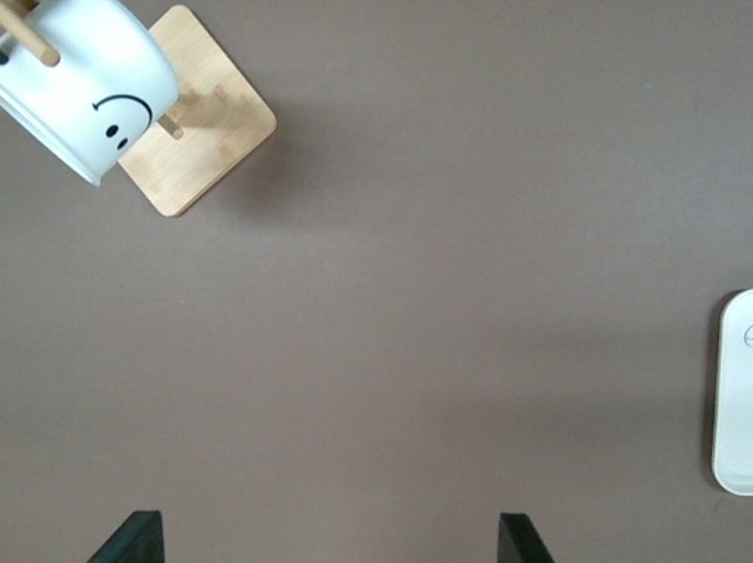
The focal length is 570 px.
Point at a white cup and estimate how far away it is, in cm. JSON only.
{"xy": [90, 106], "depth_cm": 32.7}
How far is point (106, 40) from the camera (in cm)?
32.6
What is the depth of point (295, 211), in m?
0.609
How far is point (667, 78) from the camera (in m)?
0.568
